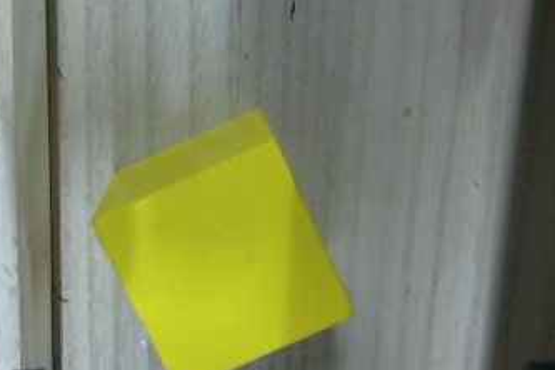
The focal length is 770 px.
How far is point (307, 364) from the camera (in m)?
0.246
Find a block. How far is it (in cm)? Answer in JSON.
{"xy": [205, 229], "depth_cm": 18.6}
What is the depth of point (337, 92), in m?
0.231
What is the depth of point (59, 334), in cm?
24.1
